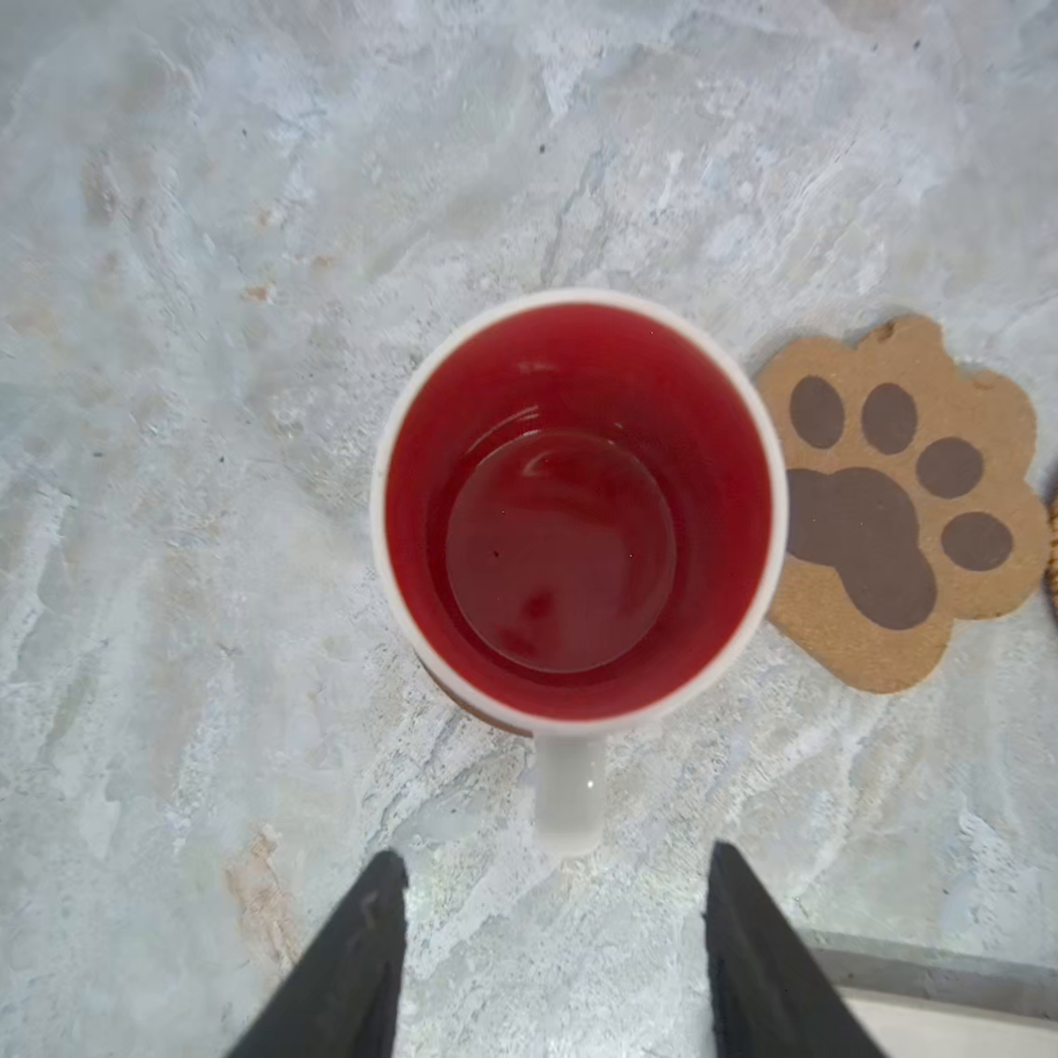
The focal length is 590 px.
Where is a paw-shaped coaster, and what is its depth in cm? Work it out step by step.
Pixel: (908, 443)
Edge pixels: (894, 320), (916, 682)
Size in the image = √((916 - 894)² + (682 - 320)²) = 363 px
Real size ≈ 12.2 cm
Distance from the camera = focal length · real size / size in the image = 590 · 12.2 / 363 = 19.8 cm
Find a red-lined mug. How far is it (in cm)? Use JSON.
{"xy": [579, 482], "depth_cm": 20.1}
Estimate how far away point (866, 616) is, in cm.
20.4
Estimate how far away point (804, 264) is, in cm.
22.7
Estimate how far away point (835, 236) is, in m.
0.23
